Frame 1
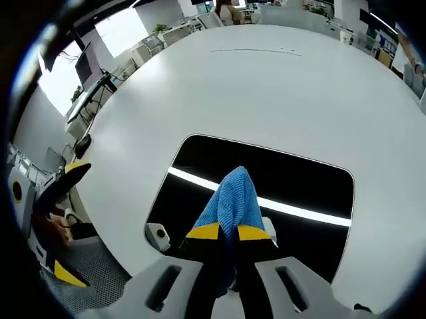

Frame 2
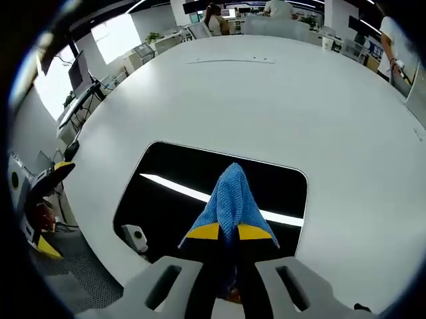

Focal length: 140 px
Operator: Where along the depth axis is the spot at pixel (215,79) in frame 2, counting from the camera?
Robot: Roughly 29.2 centimeters from the viewpoint.
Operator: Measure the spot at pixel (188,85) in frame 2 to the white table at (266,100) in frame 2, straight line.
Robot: roughly 19.3 centimeters
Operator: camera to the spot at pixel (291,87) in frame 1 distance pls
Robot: About 20.1 centimeters from the camera.
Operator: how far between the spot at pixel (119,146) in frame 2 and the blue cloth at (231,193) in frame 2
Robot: ~25.1 centimeters
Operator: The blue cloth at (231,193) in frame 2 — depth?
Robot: 10.6 centimeters.
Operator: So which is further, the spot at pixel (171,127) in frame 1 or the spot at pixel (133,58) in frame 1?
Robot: The spot at pixel (133,58) in frame 1, I'd say.
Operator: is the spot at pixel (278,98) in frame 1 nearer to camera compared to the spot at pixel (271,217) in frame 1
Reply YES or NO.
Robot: NO
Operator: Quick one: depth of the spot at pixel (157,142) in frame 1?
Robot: I'd say 20.8 centimeters.
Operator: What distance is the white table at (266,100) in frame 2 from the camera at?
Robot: Estimated at 22.2 centimeters.
